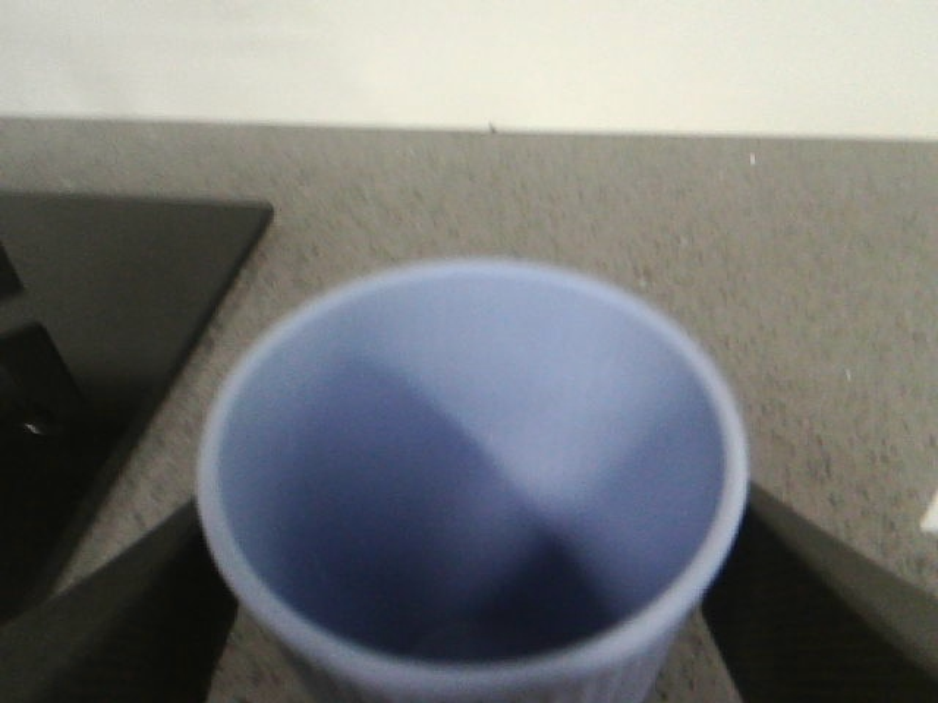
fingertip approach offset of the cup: 29 mm.
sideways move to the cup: 1 mm left.
